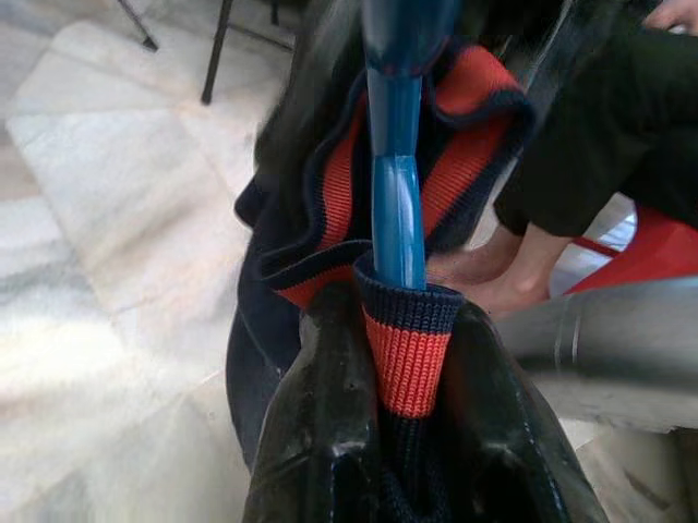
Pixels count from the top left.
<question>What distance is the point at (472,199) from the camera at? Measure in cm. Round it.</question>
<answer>Around 9 cm.</answer>
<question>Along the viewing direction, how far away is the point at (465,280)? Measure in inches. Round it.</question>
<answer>Approximately 37 in.</answer>
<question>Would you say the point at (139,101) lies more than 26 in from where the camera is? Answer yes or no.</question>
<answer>yes</answer>
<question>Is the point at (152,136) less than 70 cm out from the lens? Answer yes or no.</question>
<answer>no</answer>
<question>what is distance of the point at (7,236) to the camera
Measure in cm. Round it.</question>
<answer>Close to 80 cm.</answer>
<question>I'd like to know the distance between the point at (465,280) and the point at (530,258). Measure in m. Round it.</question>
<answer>approx 0.19 m</answer>
